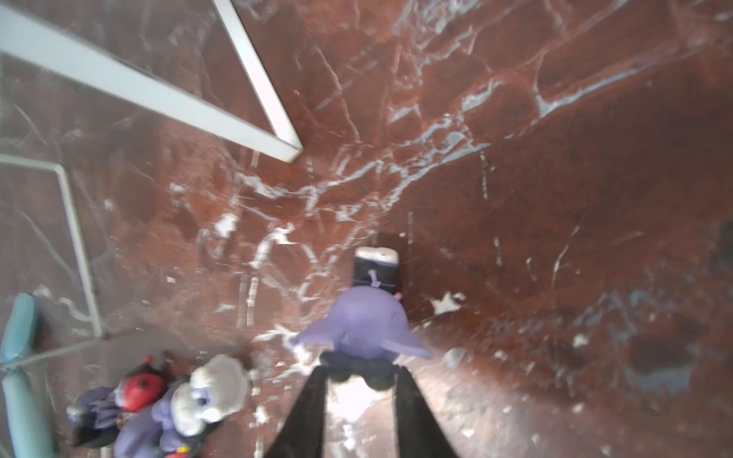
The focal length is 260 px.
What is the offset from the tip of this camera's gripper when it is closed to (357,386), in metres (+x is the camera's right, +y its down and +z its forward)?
(0.001, 0.030, 0.048)

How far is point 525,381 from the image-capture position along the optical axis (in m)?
0.110

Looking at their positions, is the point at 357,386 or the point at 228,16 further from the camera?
the point at 228,16

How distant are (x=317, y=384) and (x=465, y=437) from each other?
86mm

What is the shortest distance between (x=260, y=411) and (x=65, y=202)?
33.5 cm

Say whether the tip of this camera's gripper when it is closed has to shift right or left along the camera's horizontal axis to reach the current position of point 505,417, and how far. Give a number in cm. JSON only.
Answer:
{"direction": "right", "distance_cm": 6.6}

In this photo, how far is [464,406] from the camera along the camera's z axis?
12.0cm

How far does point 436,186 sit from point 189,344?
21.6cm

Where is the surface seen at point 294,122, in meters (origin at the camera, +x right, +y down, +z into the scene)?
(-0.040, -0.064, 0.164)

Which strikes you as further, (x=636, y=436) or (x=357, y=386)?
(x=357, y=386)

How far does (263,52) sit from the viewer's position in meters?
0.177

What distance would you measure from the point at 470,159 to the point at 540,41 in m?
0.052

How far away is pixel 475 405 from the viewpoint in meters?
0.118

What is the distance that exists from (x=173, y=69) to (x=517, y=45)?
0.256m

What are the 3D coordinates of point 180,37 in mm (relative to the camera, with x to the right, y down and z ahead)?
(-148, -152, 216)

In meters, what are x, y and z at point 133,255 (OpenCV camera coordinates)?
(-0.208, 0.021, 0.241)

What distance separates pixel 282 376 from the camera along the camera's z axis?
16.5 cm

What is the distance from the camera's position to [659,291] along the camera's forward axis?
94mm

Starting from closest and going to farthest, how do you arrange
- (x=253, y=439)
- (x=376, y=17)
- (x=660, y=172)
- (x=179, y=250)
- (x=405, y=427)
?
(x=405, y=427) < (x=660, y=172) < (x=376, y=17) < (x=253, y=439) < (x=179, y=250)

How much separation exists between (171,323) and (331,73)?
0.220m

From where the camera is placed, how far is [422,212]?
0.426 feet

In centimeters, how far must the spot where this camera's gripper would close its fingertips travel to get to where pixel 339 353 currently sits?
1.0

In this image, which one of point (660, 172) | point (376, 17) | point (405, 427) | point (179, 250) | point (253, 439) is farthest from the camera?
point (179, 250)

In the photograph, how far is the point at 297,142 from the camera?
16.0cm

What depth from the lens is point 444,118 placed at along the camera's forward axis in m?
0.126

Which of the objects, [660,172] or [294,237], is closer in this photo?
[660,172]

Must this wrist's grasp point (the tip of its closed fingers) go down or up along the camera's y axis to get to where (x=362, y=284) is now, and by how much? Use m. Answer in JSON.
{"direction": "up", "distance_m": 0.025}
